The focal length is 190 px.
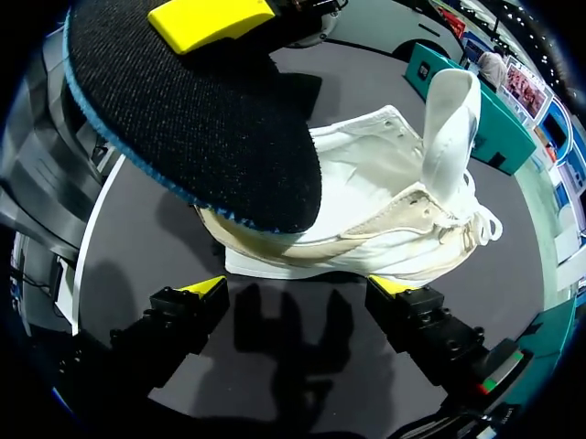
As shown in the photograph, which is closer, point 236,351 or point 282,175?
point 282,175

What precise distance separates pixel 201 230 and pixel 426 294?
0.194m

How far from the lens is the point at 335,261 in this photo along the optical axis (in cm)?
10.5

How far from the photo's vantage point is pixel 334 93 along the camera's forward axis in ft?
1.056

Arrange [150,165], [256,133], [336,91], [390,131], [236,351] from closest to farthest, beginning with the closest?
[150,165], [256,133], [390,131], [236,351], [336,91]

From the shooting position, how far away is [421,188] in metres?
0.071

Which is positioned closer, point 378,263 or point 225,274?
point 378,263

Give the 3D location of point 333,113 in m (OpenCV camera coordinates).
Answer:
(0.060, -0.157, 0.285)

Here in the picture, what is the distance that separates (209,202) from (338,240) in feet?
0.211

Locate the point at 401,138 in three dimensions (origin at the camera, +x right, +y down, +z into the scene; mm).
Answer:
(70, -49, 111)

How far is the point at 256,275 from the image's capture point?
0.156 m

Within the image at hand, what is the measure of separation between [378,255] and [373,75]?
20.42 inches

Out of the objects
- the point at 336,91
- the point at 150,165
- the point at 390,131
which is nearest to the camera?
the point at 150,165

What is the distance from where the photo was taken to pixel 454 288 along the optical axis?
15.8cm

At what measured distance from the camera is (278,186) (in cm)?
7.0

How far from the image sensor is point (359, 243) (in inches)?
3.62

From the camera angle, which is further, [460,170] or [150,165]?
[460,170]

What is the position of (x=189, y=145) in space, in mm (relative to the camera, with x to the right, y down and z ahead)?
(-25, -15, 39)

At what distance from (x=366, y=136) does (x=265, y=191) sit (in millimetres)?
89

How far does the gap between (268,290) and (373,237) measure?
109 millimetres

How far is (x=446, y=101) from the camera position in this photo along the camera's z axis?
0.227 ft

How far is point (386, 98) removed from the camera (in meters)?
0.338

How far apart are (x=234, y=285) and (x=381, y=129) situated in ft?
0.555
